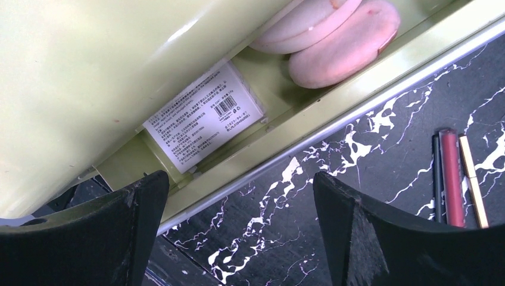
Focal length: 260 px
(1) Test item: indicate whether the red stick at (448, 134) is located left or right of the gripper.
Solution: right
